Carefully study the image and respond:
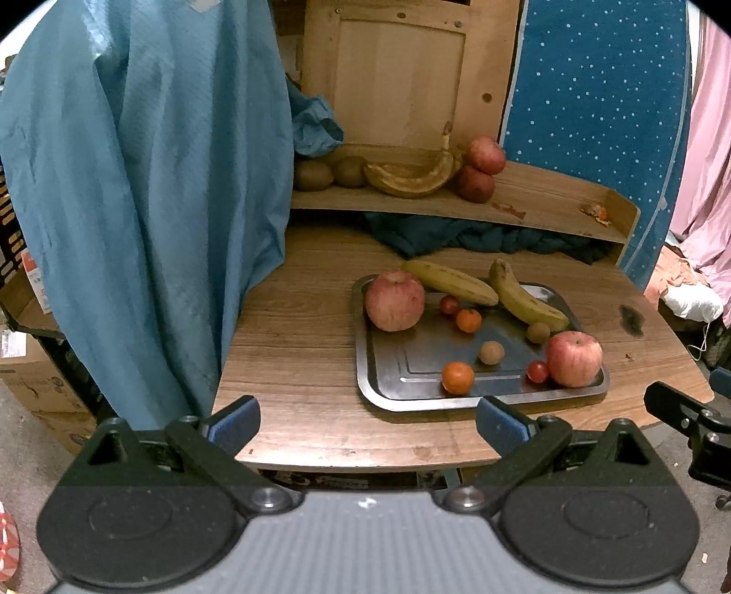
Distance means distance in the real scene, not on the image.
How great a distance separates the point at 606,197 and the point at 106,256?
0.853 m

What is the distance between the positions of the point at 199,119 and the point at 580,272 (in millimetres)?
626

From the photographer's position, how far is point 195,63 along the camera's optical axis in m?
0.207

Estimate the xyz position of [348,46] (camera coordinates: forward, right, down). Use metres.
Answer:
(0.414, -0.030, -0.433)

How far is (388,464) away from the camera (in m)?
0.258

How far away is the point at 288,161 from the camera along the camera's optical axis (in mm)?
423

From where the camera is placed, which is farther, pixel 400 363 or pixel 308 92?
pixel 308 92

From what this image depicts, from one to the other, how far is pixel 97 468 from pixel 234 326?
30.7cm

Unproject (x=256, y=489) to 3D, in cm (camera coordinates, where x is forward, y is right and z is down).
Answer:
(5.9, -2.2, 3.5)

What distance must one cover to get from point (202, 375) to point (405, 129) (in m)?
0.496

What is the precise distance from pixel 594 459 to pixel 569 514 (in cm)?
2.5

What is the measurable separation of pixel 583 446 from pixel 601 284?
56.8cm

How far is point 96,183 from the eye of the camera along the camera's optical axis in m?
0.208

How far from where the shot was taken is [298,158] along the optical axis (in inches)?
18.77

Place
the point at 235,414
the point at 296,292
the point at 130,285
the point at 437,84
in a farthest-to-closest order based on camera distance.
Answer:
the point at 437,84 > the point at 296,292 > the point at 130,285 > the point at 235,414

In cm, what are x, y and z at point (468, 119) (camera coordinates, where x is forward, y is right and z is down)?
(49.4, 17.6, -34.1)

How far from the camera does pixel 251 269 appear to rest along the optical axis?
1.367 feet

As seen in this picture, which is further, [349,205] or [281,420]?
[349,205]

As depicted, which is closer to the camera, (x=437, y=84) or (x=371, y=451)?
(x=371, y=451)

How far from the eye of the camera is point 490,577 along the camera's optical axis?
3.7 centimetres

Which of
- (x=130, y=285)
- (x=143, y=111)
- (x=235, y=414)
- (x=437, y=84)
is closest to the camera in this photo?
(x=235, y=414)

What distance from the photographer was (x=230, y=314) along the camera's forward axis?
1.125ft

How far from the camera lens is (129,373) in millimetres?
296
